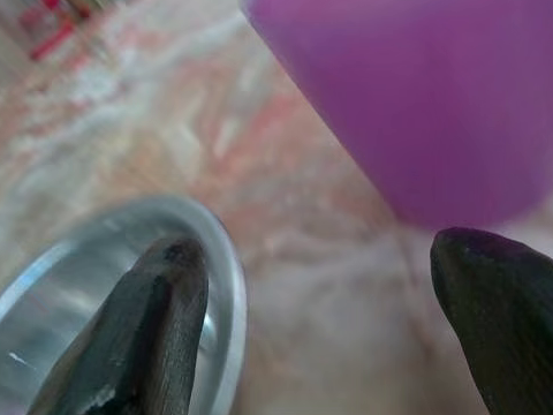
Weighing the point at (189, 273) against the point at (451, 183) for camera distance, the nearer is the point at (189, 273).
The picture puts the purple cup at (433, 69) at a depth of 86 mm.
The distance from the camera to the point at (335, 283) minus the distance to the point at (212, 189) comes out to -73 mm.
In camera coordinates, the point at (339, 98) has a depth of 101 mm.
